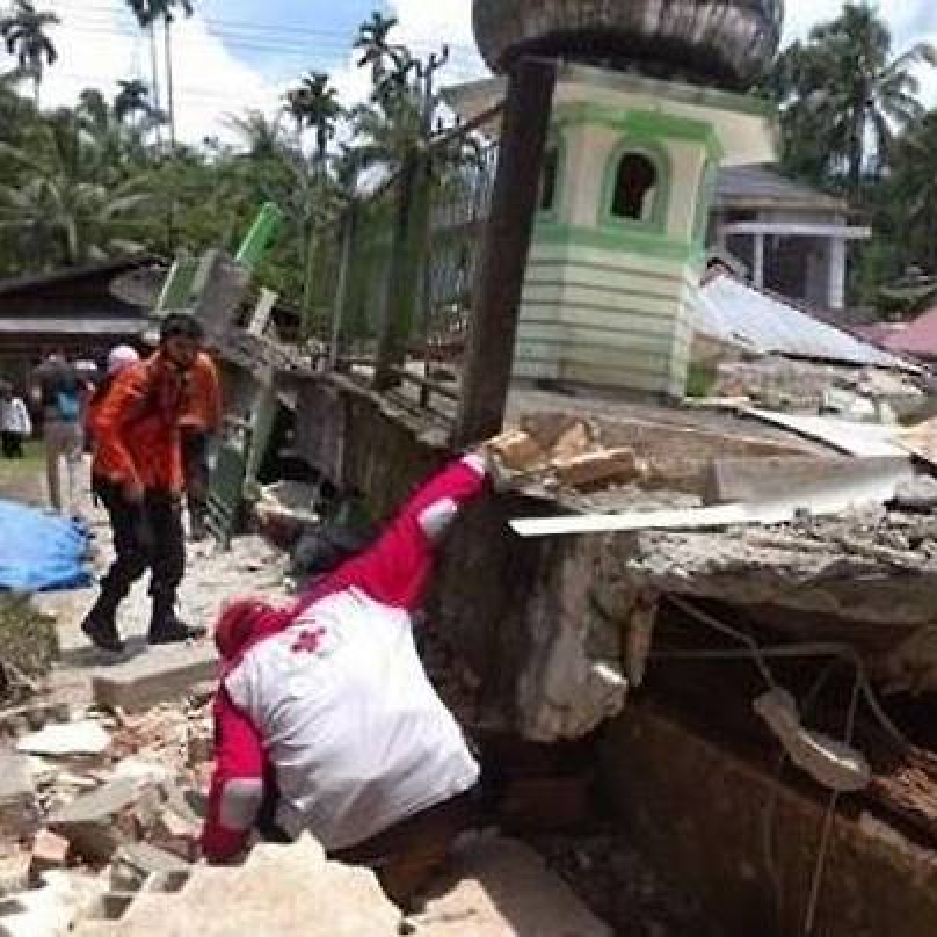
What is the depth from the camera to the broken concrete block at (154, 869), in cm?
402.3
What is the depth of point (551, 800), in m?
5.039
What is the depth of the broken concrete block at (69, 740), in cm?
538.3
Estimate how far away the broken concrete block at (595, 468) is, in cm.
427.0
